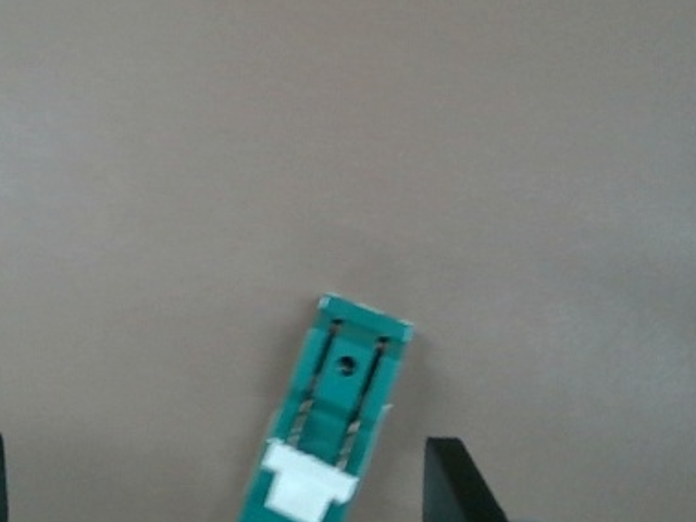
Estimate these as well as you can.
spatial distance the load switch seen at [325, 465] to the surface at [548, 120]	8.2 inches
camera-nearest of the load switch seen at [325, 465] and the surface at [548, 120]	the load switch seen at [325, 465]
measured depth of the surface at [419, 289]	14.3 inches
